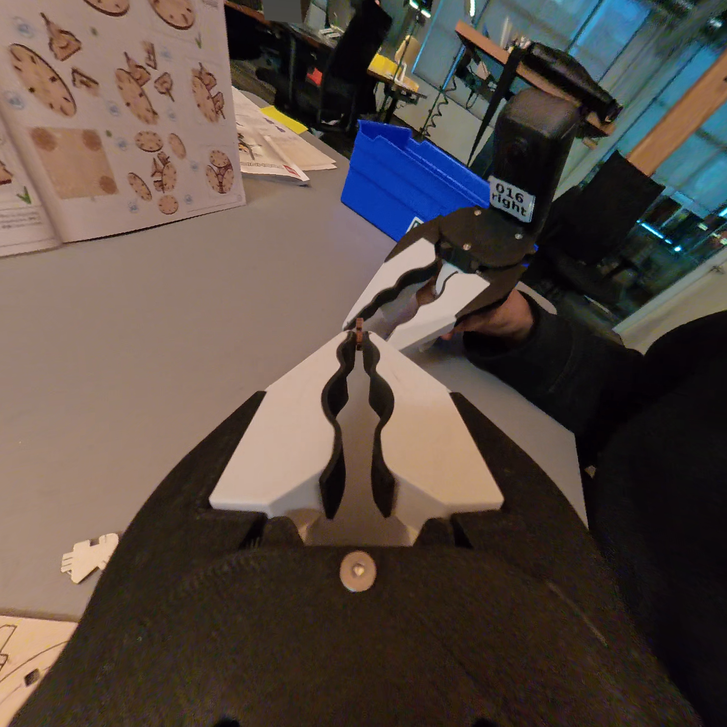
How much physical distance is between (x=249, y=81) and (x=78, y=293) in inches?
141.43

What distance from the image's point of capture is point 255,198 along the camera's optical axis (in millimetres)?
360

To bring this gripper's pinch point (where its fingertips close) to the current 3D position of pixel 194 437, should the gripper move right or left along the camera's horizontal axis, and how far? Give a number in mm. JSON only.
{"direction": "left", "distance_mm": 92}

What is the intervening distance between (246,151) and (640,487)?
564 mm

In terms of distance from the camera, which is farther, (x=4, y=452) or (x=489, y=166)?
(x=489, y=166)

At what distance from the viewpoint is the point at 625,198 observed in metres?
1.882

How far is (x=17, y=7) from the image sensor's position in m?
0.158

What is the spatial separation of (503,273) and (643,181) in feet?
8.188

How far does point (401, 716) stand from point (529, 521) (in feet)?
0.128

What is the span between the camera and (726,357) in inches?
9.36

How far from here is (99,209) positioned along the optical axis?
21.6 cm

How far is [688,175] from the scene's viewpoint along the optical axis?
415.0 cm

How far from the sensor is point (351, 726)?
0.119 feet

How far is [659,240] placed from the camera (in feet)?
13.471

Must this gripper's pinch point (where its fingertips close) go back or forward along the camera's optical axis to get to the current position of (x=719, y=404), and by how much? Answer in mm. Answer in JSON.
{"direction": "forward", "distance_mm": 70}

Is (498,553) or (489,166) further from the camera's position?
(489,166)

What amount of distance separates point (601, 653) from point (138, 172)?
334 mm

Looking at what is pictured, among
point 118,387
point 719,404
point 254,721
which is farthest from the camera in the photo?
point 719,404

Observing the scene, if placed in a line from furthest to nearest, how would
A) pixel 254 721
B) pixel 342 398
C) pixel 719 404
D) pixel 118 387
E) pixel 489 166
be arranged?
pixel 489 166
pixel 719 404
pixel 118 387
pixel 342 398
pixel 254 721

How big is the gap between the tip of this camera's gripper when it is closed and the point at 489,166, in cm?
173.4

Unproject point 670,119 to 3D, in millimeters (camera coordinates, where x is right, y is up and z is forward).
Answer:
(1902, 1512, 1892)

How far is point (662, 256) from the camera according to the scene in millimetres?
4003

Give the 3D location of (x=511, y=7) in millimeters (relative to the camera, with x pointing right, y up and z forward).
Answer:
(2207, 5308, 4541)

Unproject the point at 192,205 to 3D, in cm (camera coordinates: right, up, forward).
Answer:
(-15.8, 14.6, 28.1)

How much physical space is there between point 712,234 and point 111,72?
5748mm

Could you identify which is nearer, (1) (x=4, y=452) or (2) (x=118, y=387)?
(1) (x=4, y=452)

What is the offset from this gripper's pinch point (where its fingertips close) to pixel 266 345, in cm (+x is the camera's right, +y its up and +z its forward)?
(-7.3, -0.1, 7.7)
